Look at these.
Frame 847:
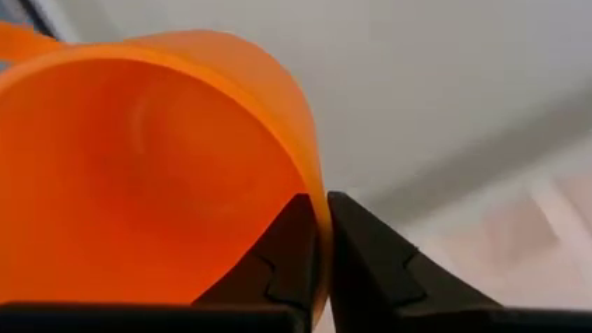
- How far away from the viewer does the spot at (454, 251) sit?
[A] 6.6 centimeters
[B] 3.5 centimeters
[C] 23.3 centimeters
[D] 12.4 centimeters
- [C]
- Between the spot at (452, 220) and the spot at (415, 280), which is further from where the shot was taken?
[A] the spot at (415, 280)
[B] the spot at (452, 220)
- [B]
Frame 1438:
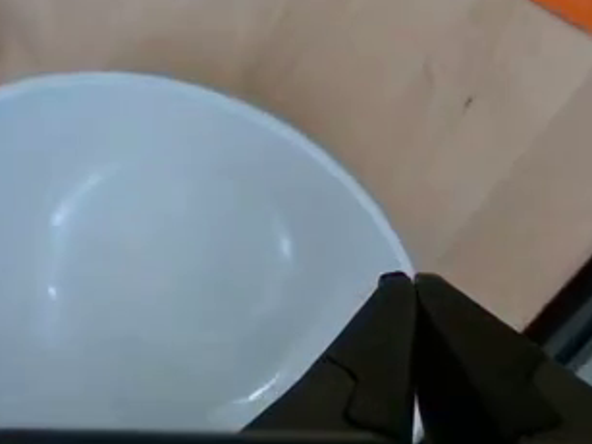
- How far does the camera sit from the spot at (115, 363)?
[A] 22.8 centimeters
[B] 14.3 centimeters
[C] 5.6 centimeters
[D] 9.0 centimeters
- [A]
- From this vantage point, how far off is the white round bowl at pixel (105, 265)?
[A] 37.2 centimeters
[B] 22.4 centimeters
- [B]
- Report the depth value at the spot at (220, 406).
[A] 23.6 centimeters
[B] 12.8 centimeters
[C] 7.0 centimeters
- [A]
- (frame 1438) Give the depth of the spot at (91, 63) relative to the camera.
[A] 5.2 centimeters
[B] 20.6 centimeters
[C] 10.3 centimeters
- [B]
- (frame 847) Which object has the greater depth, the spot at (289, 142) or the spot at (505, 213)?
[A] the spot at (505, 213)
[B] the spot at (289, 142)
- [A]
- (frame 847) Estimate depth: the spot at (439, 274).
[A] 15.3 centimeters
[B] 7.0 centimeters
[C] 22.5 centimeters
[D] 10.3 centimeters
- [B]
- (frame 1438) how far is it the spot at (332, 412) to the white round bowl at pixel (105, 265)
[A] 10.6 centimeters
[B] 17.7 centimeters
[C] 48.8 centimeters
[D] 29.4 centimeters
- [B]
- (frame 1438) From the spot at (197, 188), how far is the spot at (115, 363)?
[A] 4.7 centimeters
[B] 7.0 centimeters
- [B]
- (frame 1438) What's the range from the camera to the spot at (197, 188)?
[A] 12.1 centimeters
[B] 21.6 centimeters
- [B]
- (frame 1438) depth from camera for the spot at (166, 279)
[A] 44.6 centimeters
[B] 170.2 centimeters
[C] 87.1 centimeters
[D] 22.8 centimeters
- [D]
